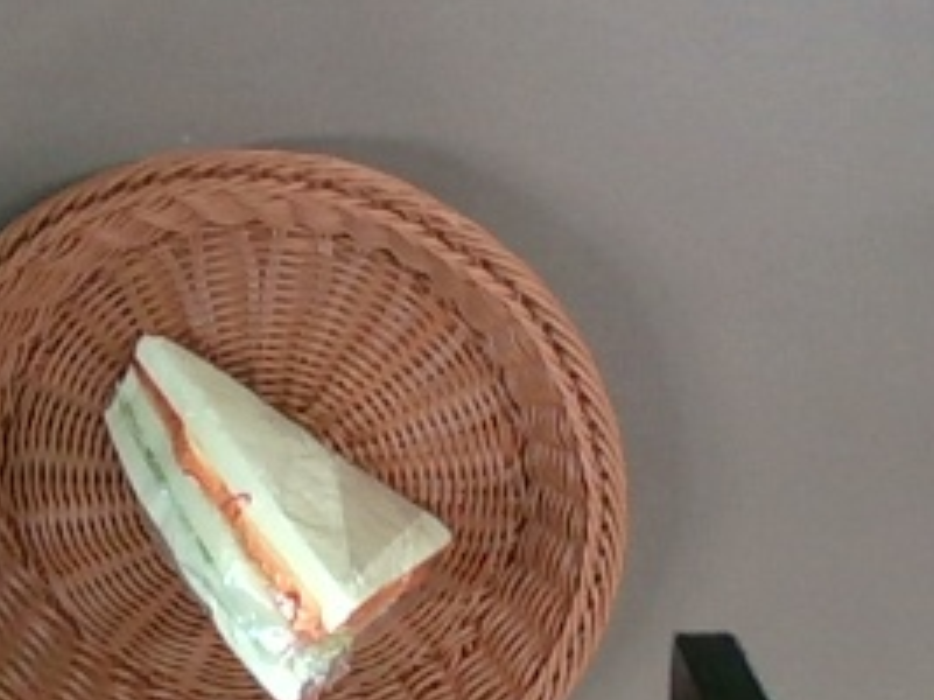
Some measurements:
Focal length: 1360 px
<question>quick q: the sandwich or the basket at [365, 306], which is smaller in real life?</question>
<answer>sandwich</answer>
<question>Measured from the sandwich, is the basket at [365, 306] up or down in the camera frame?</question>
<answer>up</answer>
